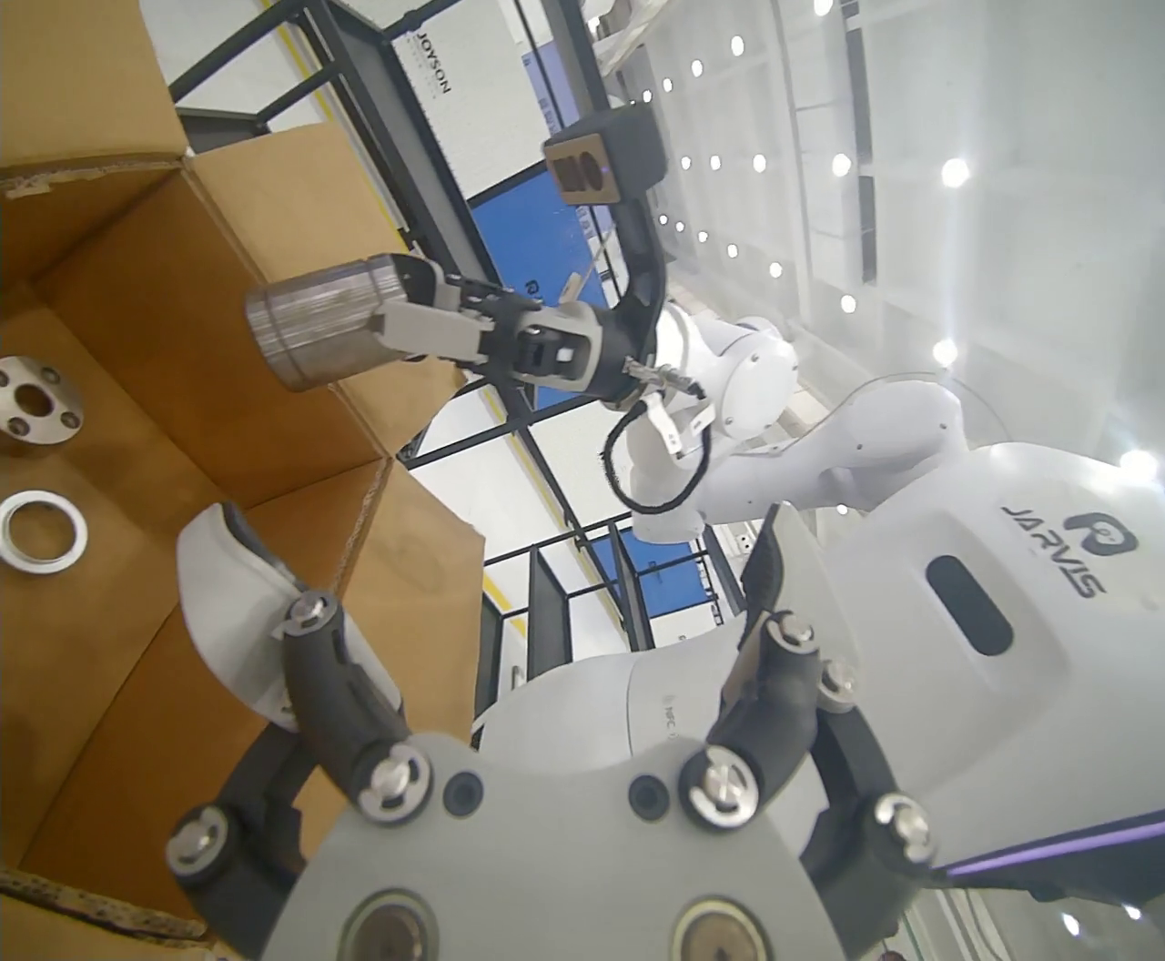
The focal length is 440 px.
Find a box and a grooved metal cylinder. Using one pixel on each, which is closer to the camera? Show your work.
Box: pixel (135, 248), depth ~ 25.7 cm
Grooved metal cylinder: pixel (313, 325), depth ~ 20.0 cm
Compare the depths: 20.0 < 25.7
Closer to the camera: grooved metal cylinder
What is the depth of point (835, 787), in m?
0.071
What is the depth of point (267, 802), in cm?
7.2
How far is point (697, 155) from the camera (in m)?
5.047
